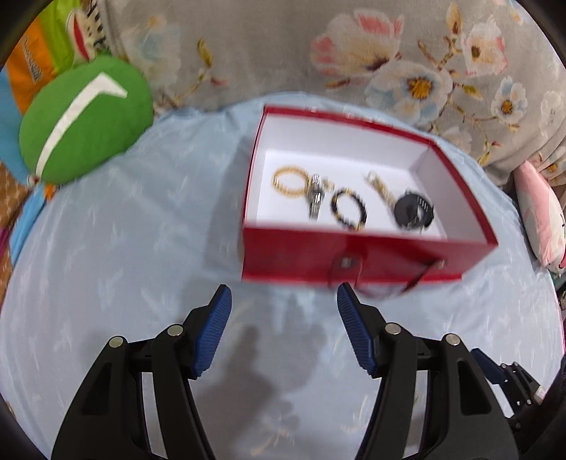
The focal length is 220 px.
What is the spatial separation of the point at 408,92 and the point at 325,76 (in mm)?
198

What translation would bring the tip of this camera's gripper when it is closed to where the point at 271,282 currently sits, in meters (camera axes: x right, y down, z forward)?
(-0.012, 0.022, 0.098)

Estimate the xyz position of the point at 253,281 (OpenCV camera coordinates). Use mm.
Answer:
(-31, 55, 227)

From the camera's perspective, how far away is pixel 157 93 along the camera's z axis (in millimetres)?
399

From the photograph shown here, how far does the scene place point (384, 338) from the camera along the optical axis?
0.068m

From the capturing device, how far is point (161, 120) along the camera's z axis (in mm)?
431

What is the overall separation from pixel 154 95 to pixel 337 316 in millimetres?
606

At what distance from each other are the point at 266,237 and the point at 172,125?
0.408 m

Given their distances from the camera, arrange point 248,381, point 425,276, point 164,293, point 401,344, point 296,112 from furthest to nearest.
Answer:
point 296,112, point 425,276, point 164,293, point 248,381, point 401,344

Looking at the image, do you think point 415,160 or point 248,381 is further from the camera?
point 415,160

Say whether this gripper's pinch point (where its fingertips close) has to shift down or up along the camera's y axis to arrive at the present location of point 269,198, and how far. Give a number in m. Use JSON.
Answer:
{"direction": "up", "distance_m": 0.079}

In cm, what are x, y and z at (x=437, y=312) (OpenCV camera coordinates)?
(20.1, 10.8, 21.6)

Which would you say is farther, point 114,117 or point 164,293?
point 114,117

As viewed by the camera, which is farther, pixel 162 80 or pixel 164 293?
pixel 162 80

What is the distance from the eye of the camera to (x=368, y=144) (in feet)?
1.150

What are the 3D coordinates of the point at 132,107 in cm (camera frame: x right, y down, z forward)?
(-34.5, -28.0, 35.0)

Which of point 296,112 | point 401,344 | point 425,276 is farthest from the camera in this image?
point 296,112

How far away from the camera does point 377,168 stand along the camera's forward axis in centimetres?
37.9

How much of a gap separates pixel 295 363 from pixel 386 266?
0.135m

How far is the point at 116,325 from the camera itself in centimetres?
16.9

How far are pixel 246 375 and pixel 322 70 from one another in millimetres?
518

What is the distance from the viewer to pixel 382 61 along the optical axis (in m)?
0.313

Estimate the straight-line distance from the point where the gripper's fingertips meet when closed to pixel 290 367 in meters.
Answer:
0.105

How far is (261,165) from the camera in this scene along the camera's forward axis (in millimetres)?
303

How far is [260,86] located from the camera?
405 millimetres

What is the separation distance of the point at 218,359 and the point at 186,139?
0.379m

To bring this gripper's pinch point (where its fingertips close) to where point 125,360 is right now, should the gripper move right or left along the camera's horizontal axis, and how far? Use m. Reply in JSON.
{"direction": "left", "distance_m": 0.055}
